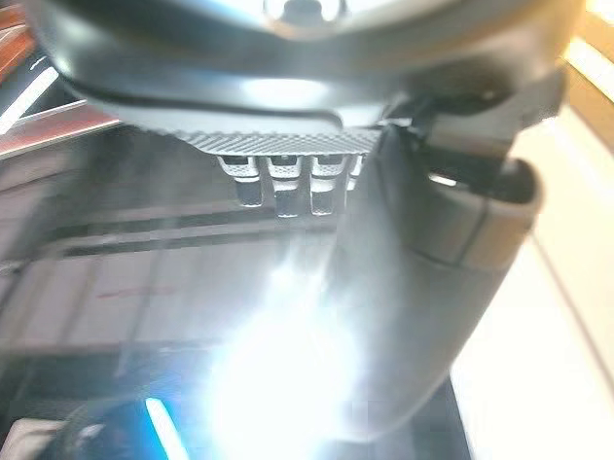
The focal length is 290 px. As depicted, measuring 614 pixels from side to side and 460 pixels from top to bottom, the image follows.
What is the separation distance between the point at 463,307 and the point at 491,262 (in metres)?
0.013

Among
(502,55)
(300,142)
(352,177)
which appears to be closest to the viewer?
(502,55)

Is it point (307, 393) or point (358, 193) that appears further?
point (307, 393)

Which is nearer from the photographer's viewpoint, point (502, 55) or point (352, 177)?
point (502, 55)

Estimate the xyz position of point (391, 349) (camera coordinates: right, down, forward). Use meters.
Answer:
(0.022, 0.031, 0.074)

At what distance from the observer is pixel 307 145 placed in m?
0.078

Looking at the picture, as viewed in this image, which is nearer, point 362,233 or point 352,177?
point 362,233

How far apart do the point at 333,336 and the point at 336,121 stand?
0.055 metres

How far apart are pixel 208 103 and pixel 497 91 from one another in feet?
0.180

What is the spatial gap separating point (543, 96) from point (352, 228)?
4.3 centimetres

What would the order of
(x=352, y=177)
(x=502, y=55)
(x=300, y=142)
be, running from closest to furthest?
(x=502, y=55), (x=300, y=142), (x=352, y=177)

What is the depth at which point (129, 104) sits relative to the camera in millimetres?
59

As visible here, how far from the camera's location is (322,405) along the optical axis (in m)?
0.095

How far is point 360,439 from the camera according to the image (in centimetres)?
9.1

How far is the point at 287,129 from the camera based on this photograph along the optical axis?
2.64 inches

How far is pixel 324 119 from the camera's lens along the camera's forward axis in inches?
2.41

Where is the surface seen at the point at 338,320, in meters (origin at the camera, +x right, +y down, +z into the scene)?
(0.008, 0.024, 0.077)

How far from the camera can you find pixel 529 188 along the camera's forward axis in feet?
0.185

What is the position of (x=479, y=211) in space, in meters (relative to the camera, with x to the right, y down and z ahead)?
(0.030, -0.003, 0.050)

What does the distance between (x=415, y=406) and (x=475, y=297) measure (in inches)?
1.67

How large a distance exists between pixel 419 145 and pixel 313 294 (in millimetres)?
47

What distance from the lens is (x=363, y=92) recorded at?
0.181 feet

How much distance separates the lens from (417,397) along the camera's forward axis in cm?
8.1
